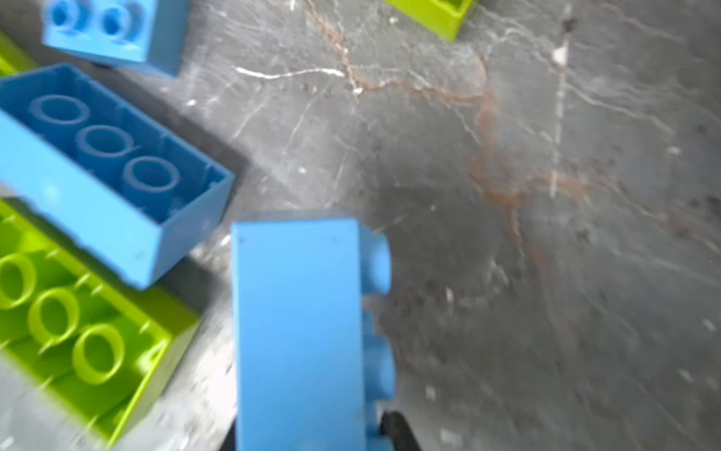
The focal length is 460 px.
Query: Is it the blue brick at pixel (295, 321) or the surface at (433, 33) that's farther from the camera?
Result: surface at (433, 33)
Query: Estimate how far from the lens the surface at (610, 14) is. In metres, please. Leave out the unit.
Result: 0.123
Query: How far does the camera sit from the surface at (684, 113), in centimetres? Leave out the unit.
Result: 12.4
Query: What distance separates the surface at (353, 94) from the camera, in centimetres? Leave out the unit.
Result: 13.0
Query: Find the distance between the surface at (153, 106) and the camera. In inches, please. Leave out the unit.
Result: 5.3
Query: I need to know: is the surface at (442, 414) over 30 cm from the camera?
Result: no
